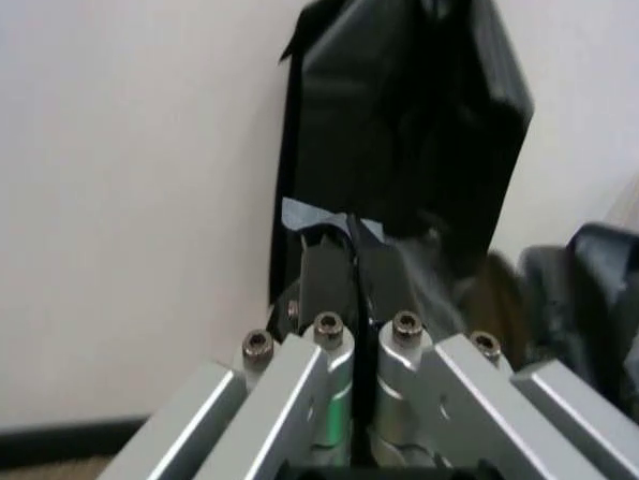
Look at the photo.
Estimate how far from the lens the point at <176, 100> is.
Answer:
0.366 metres
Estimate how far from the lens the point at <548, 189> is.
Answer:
0.560 metres
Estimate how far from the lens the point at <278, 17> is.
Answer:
0.366 metres
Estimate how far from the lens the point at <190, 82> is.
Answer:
0.364 metres
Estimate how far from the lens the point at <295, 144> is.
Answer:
0.376 metres
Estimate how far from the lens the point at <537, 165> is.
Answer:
0.536 metres
